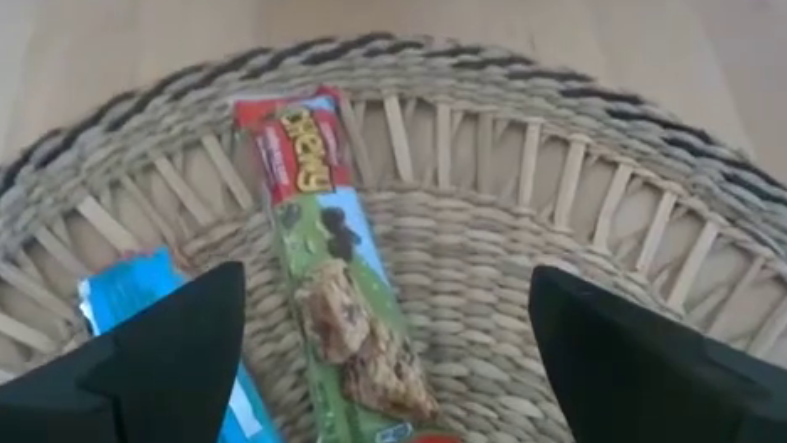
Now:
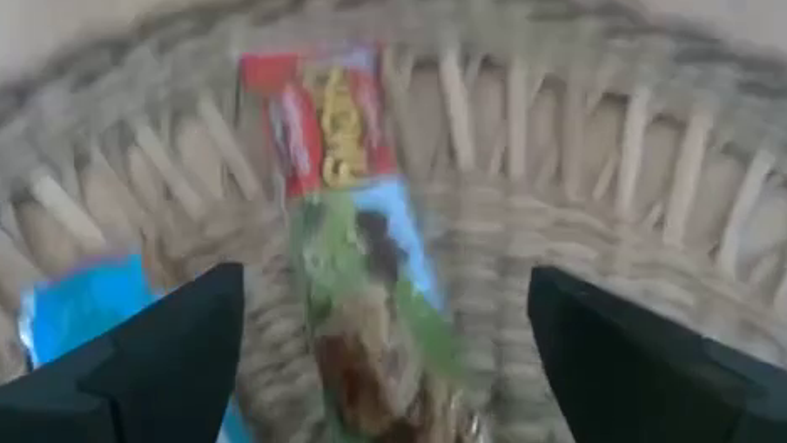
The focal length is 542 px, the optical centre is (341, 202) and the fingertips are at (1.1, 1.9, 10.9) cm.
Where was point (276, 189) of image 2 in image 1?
[263, 198]
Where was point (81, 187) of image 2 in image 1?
[115, 203]
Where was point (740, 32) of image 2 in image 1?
[610, 73]
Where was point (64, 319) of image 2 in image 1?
[113, 298]
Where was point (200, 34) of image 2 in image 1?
[202, 86]
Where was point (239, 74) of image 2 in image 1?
[233, 115]
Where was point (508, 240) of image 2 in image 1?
[438, 231]
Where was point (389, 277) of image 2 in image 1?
[349, 259]
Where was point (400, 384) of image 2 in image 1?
[356, 329]
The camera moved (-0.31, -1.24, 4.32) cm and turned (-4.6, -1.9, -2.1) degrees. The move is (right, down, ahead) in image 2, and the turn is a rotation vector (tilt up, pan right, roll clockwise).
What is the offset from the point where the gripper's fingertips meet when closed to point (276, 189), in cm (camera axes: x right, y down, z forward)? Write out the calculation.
In image 1: (263, 198)
Lens distortion: small
Corrected for the turn = (263, 198) rotated by (4.6, 1.9, 2.1) degrees = (282, 152)
Disparity in y = 152 − 189 = -37 px
Pixels from centre = 152 − 202 = -50 px
Depth = (focal length × move down − pixels from centre × move ahead) / disparity = (542 × (-1.24) − (-50) × 4.32) / (-37) = (-672.08 − (-216)) / (-37) = -456.08 / (-37) = 12.3 cm
Right of the camera = (x − centre x) × depth / focal length = (276 − 341) × 12.3 / 542 = -1.5 cm
Down from the camera = (y − centre y) × depth / focal length = (189 − 202) × 12.3 / 542 = -0.3 cm
Offset = (right, down, depth) − fingertips = (-1.5, -0.3, 12.3) − (1.1, 1.9, 10.9) = (-2.6, -2.2, 1.4) cm
Would closing now pinch that exact spot? no
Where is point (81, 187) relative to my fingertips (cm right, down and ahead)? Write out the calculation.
In image 1: (115, 203)
Lens distortion: small
Corrected for the turn = (115, 203) rotated by (4.6, 1.9, 2.1) degrees = (136, 152)
Disparity in x = 136 − 81 = 55 px
Pixels from centre = 136 − 341 = -205 px
Depth = (focal length × move right − pixels from centre × move ahead) / disparity = (542 × (-0.31) − (-205) × 4.32) / 55 = (-168.02 − (-885.6)) / 55 = 717.58 / 55 = 13.0 cm
Right of the camera = (x − centre x) × depth / focal length = (81 − 341) × 13.0 / 542 = -6.2 cm
Down from the camera = (y − centre y) × depth / focal length = (187 − 202) × 13.0 / 542 = -0.4 cm
Offset = (right, down, depth) − fingertips = (-6.2, -0.4, 13.0) − (1.1, 1.9, 10.9) = (-7.3, -2.3, 2.1) cm
Would closing now pinch that exact spot? no
